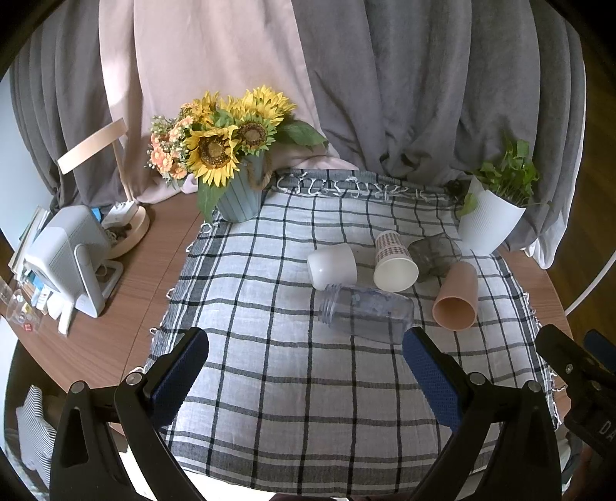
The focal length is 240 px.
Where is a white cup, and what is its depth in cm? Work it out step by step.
Location: (332, 263)
Endpoints: (308, 271), (355, 262)
Size in pixels = √((355 - 308)² + (271 - 262)²) = 48 px
Physical size ≈ 7.0 cm
Depth = focal length · physical size / size in pixels = 240 · 7.0 / 48 = 35.0 cm
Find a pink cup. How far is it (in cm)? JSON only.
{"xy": [454, 310], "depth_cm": 33.1}
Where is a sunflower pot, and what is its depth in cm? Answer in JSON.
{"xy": [240, 202], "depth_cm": 45.7}
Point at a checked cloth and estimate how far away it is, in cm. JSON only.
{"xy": [292, 404], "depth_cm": 26.4}
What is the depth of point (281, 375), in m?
0.29
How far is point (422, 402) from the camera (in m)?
0.25
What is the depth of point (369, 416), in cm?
24.9
